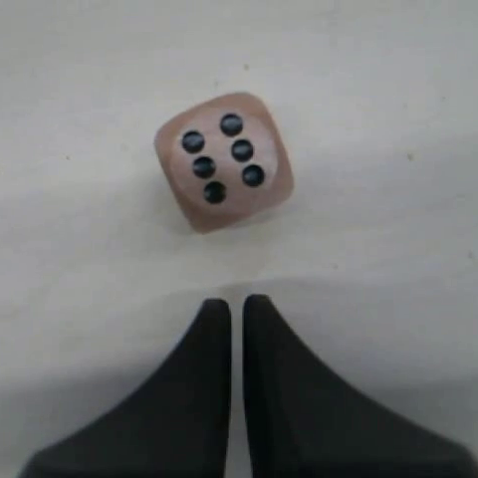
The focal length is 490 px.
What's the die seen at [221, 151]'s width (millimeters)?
The die seen at [221, 151]: about 29mm.
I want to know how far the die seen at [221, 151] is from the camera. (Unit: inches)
The die seen at [221, 151] sits about 4.6in away.
